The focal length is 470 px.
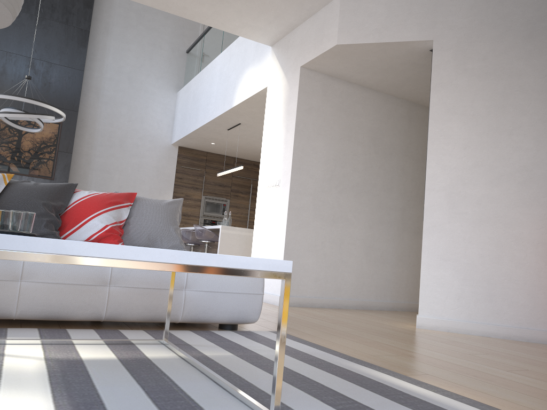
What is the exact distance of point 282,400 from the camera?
4.85 feet

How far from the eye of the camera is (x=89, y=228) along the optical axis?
301 centimetres

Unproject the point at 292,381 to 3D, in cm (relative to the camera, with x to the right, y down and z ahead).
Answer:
(7, 64, 172)

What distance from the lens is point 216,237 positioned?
6476mm

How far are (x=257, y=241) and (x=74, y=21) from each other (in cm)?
564

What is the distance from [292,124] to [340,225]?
1.20 metres

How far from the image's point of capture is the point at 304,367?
1971 mm

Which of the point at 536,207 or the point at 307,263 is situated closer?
the point at 536,207

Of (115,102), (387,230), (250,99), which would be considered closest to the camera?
(387,230)

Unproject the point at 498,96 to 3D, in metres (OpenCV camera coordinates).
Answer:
(1.88, -0.91, 3.96)

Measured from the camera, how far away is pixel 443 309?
3.86 meters

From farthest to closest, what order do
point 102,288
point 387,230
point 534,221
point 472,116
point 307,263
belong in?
point 387,230
point 307,263
point 472,116
point 534,221
point 102,288

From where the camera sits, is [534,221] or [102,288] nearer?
[102,288]

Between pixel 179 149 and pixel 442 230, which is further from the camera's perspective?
pixel 179 149

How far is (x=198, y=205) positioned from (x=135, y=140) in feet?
5.69

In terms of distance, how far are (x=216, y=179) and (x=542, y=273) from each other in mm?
6861

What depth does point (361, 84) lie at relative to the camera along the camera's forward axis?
5346 mm

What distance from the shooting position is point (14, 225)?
1580 mm

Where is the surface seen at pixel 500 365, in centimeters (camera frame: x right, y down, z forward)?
(120, 85, 252)

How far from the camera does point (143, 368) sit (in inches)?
67.8

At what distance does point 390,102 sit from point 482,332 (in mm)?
2890

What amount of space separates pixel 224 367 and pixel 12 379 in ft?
2.42

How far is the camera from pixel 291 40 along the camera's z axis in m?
5.27
